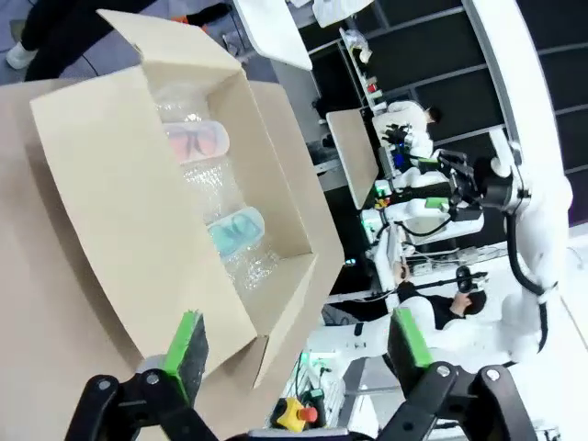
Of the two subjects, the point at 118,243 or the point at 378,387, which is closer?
the point at 118,243

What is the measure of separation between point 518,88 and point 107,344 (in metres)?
4.837

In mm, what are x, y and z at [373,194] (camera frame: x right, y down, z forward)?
(603, -236, 2462)

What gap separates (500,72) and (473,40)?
57.5 cm

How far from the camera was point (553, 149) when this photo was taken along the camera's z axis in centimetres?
351.8

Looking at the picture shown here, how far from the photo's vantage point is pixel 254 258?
57.3cm

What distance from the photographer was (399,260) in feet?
8.740

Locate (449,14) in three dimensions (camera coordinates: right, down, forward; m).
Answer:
(2.118, -2.867, 3.527)

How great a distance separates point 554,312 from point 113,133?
93.4 cm

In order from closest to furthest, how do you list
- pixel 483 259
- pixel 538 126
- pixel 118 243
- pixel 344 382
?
pixel 118 243
pixel 344 382
pixel 538 126
pixel 483 259

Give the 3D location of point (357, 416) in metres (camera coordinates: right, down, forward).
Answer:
(0.258, 0.766, 1.171)

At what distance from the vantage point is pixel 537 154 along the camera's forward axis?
364.0 cm

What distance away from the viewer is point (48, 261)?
0.265 m

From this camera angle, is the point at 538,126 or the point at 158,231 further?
the point at 538,126

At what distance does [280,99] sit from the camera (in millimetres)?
912

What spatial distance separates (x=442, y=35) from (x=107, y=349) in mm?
4876

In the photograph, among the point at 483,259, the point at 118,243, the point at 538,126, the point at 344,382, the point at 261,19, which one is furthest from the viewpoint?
the point at 483,259

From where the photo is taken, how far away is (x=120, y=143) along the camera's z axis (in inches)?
11.67

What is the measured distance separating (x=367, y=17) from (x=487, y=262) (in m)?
4.006

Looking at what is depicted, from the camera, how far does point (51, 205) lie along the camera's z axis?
0.923ft

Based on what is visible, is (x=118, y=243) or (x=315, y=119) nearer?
(x=118, y=243)

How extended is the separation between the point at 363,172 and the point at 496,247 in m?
3.617

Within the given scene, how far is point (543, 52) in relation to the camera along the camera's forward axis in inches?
122.89
